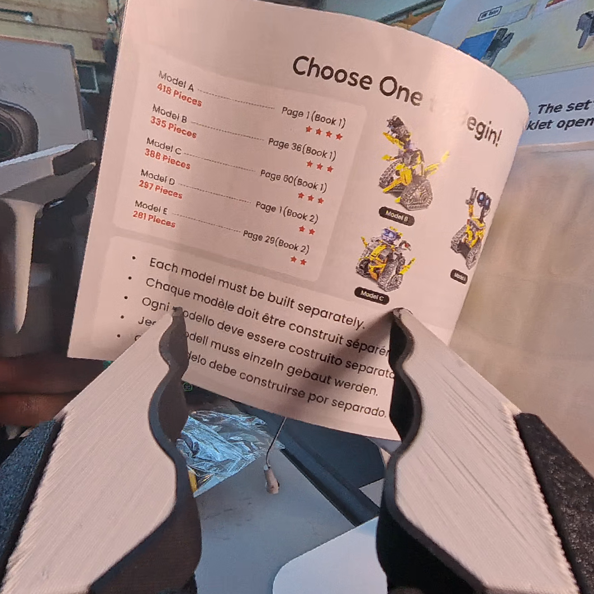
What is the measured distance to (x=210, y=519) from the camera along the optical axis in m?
0.359

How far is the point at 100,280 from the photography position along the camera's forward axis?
0.143 m

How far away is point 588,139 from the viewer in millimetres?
182

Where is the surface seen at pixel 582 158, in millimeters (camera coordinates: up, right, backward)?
(49, 105, -177)

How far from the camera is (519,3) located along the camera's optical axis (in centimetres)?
23.6

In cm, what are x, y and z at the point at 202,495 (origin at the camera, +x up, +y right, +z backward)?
(-18.3, -8.6, -38.7)

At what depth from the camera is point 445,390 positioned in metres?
0.097

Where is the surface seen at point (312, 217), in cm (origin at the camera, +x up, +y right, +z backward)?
(2.2, 0.4, -13.8)

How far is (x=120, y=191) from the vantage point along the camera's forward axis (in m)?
0.140

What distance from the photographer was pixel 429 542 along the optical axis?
0.063 meters

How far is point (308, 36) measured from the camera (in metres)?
0.137

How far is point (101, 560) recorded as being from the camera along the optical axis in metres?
0.059
